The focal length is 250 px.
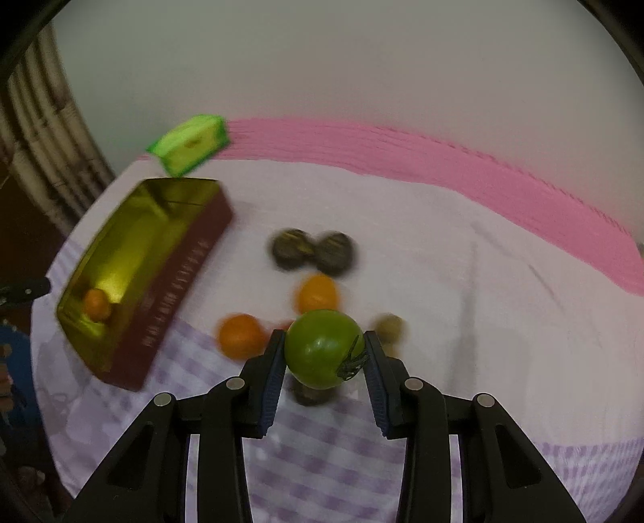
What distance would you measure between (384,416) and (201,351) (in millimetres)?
172

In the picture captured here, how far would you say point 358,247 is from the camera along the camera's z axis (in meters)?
0.231

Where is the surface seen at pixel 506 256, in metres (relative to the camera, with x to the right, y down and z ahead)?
(0.187, -0.017, 0.204)

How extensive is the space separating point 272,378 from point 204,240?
18.7 cm

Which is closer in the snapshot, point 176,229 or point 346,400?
point 346,400

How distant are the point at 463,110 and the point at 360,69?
6.79 inches

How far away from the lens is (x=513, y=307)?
0.177 meters

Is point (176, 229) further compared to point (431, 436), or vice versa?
point (176, 229)

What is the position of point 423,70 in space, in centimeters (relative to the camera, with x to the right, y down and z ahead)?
(14.8, -30.1, 25.3)

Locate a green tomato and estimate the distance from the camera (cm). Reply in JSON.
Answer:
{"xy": [322, 348], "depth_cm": 9.2}

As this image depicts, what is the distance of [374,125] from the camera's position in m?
0.362

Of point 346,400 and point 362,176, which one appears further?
point 362,176

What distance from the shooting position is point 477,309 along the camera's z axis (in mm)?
182

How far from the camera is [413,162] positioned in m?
0.300

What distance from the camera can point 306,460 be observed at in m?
0.136

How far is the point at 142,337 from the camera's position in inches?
6.43

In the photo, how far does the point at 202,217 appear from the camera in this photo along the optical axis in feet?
0.706

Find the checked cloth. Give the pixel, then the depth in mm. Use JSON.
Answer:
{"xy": [330, 475], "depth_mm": 129}

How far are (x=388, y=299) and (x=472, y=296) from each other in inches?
3.06
